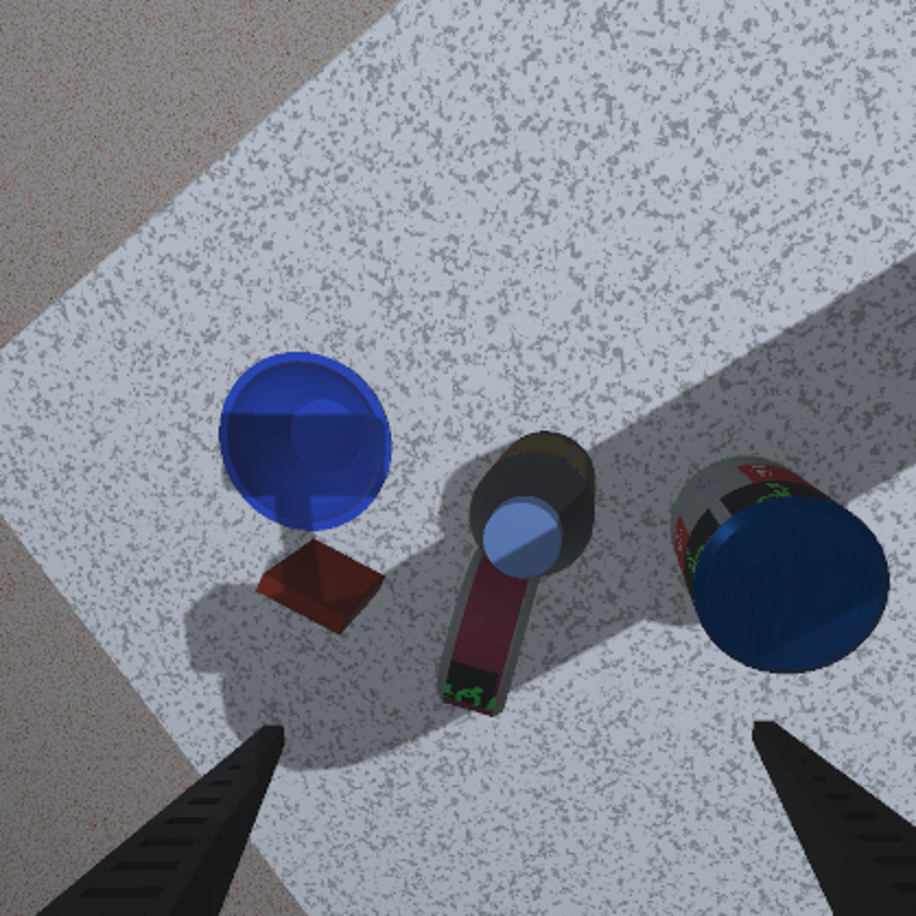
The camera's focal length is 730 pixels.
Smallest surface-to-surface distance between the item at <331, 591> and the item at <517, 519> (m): 0.082 meters
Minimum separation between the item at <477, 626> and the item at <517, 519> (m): 0.004 meters
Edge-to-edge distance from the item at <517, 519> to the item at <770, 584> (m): 0.042 meters
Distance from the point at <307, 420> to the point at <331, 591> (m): 0.097 meters
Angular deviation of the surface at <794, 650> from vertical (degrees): 90 deg
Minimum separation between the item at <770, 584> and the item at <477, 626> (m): 0.067 meters
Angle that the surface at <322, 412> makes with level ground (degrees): 1 deg
